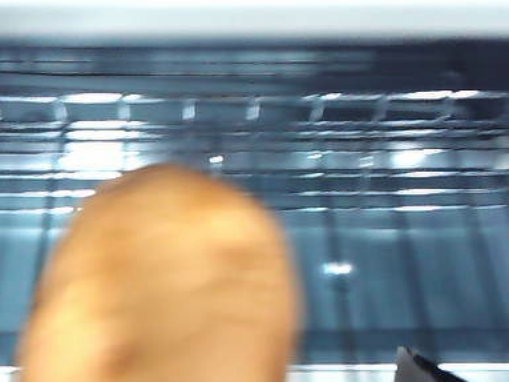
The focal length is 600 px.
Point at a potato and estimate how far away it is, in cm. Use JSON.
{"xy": [165, 356], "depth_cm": 13.6}
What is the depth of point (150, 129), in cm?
25.9
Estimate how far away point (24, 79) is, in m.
0.261
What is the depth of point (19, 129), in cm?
25.4
